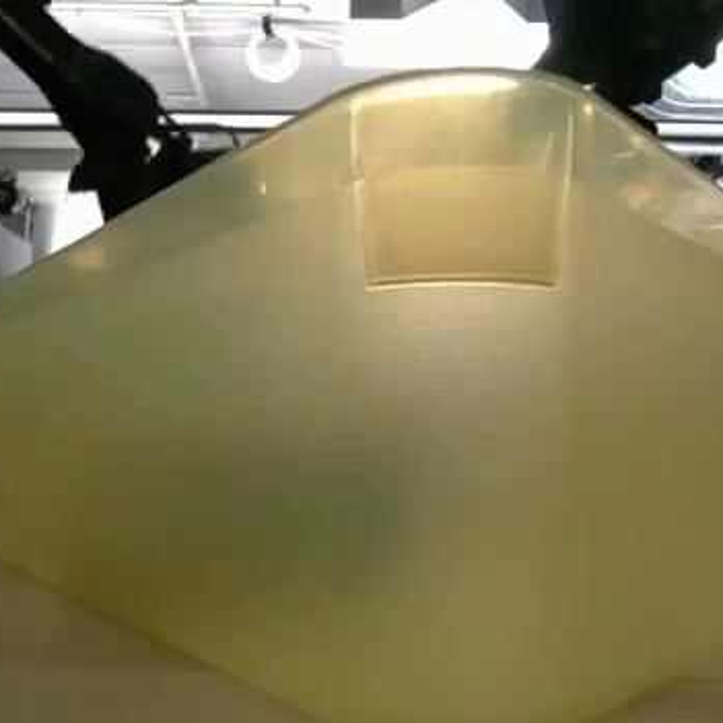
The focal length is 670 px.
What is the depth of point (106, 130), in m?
0.512
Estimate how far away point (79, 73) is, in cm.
50.6
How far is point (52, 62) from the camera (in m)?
0.506
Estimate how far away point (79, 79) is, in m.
0.503
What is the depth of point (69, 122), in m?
0.541
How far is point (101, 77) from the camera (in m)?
0.511
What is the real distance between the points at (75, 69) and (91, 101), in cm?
2.9
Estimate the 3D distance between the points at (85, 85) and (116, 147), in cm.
4.9
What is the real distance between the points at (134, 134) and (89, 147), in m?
0.049
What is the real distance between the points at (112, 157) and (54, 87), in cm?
6.5
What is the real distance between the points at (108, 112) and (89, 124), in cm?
2.1
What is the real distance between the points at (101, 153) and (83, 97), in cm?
5.1
